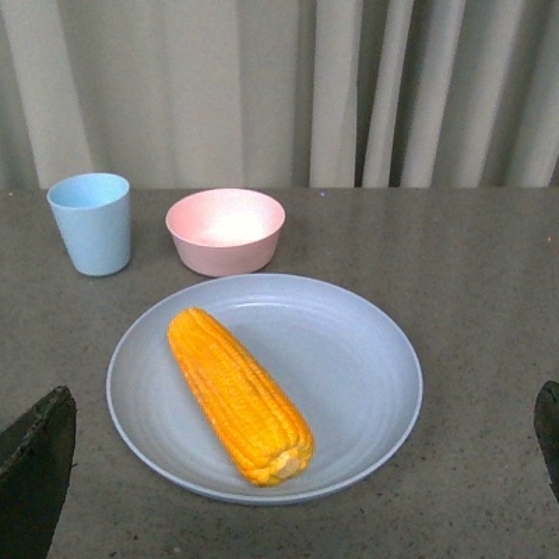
**Distance the end effector must still advance to draw level with the corn? (Unit: centimetres) No need to be exact.**
17 cm ahead.

**Where do I need to move, side to side and up and down, to be pointing at the corn? (Unit: centimetres) No need to be exact.**
Translate 1 cm to the left and 18 cm down.

